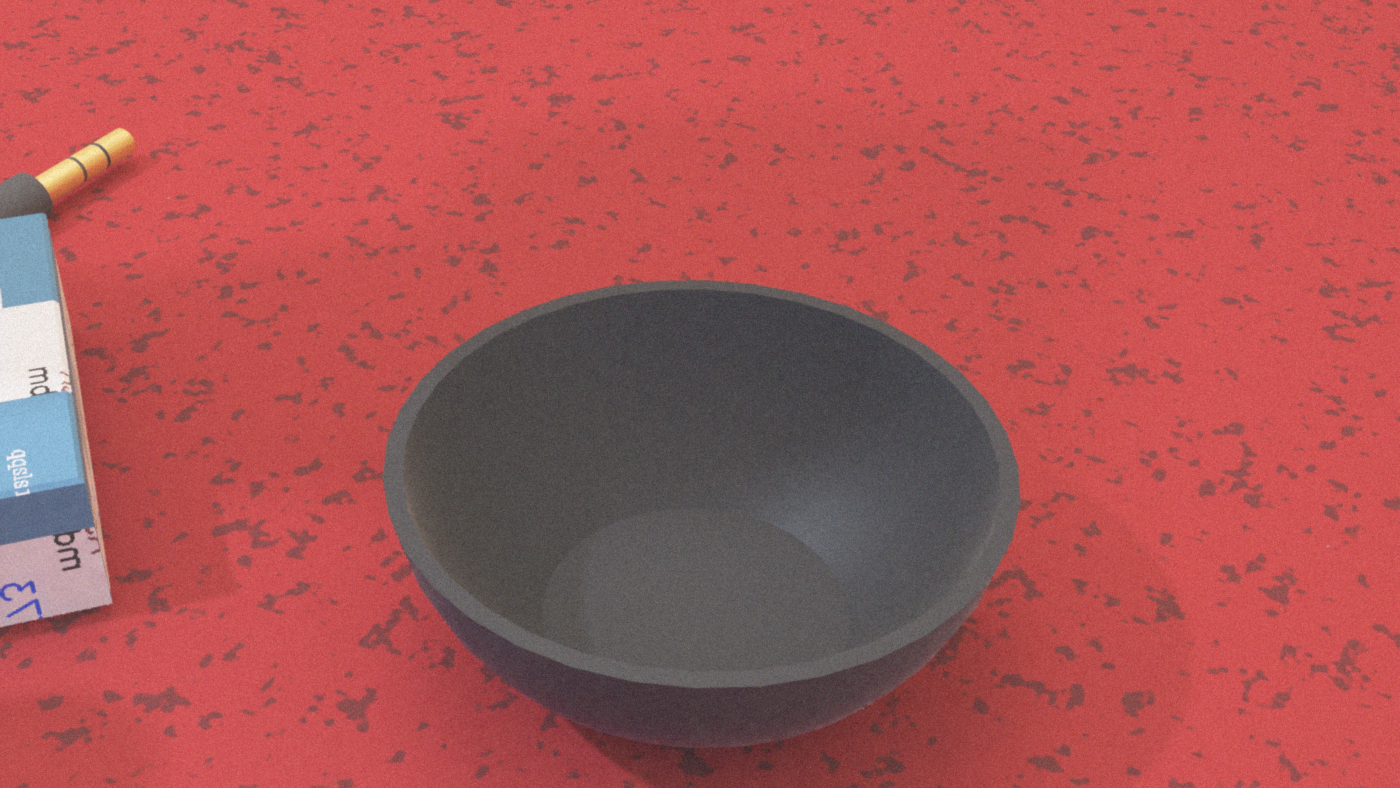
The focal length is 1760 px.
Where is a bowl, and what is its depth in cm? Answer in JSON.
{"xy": [700, 507], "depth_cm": 31.6}
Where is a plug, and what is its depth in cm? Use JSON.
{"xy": [62, 176], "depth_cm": 39.2}
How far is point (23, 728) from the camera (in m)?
0.275
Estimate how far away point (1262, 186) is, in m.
0.423
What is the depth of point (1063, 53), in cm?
47.6
